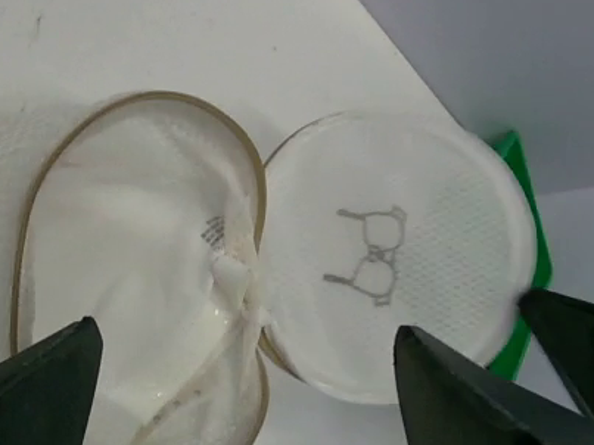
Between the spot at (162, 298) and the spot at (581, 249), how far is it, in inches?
33.1 inches

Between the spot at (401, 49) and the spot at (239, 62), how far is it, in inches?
12.1 inches

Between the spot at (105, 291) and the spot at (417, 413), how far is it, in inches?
7.4 inches

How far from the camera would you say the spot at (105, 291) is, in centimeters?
27.3 centimeters

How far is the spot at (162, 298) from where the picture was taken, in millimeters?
276 millimeters

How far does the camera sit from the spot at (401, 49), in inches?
28.4 inches

